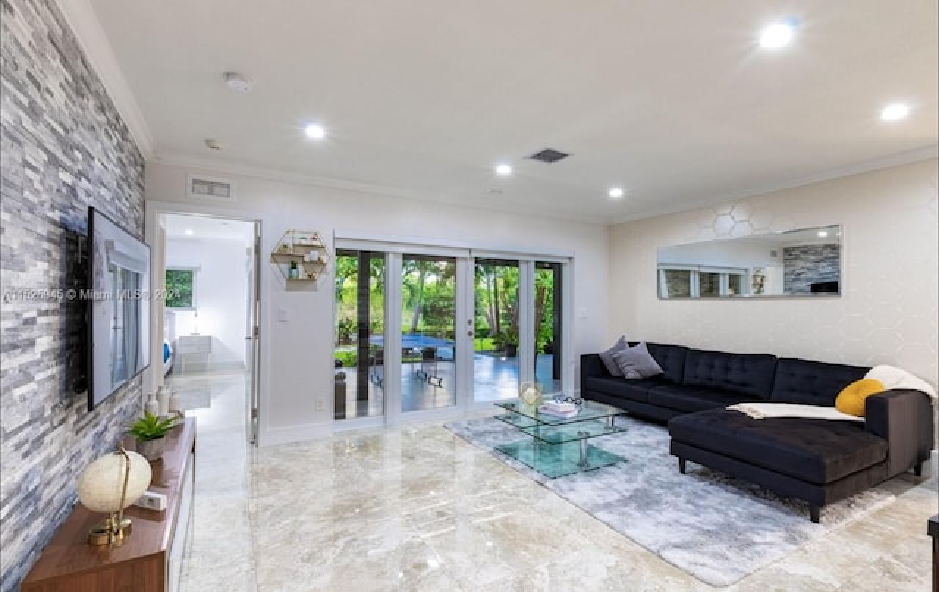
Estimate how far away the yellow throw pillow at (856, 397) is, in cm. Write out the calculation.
Endpoints: (872, 378), (845, 414)
Real size: about 31.1 cm
Size in pixels = sqrt((872 - 845)^2 + (414 - 378)^2) = 45 px
Focal length: about 460 px
Distance from the camera = focal length * real size / size in pixels = 460 * 31.1 / 45 = 317.9 cm
